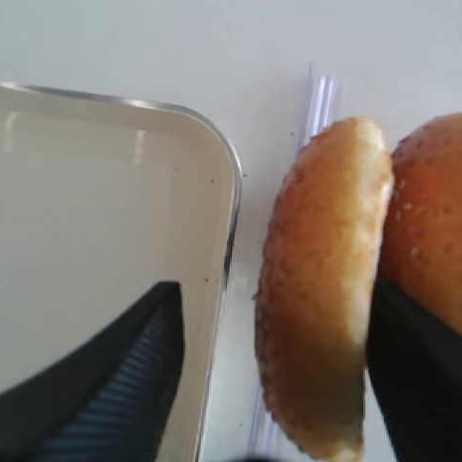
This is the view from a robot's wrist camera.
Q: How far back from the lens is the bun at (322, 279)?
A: 93 millimeters
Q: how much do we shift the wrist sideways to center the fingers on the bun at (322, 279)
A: 9 millimeters to the right
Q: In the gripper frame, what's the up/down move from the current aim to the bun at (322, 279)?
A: 22 millimeters up
